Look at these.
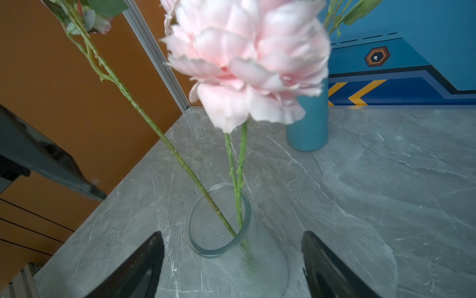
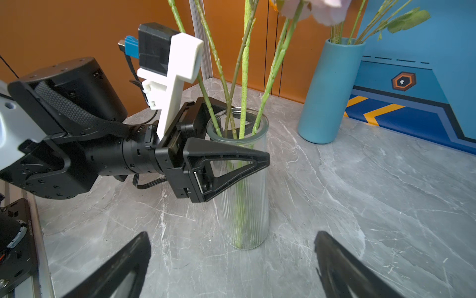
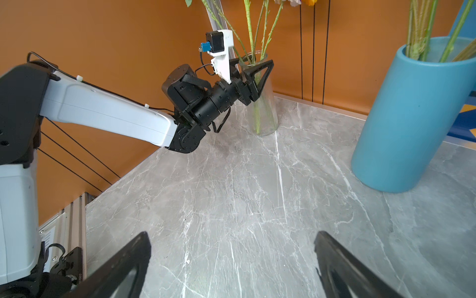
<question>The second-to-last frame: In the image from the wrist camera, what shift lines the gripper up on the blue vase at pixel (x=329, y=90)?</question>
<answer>right 0.211 m, then up 0.023 m</answer>
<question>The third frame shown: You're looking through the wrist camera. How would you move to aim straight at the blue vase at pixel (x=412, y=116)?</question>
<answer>right 0.227 m, then up 0.022 m</answer>
